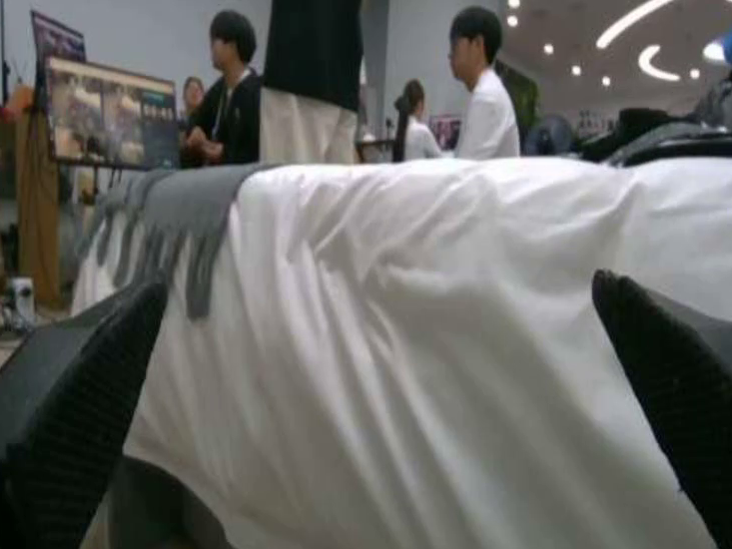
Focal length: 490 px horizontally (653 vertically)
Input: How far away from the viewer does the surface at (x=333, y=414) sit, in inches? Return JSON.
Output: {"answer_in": 15.4}
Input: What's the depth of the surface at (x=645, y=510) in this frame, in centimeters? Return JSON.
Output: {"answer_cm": 25.4}
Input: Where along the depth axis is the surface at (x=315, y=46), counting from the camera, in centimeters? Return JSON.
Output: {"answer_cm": 130.3}
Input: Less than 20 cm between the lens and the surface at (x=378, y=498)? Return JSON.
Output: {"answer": false}
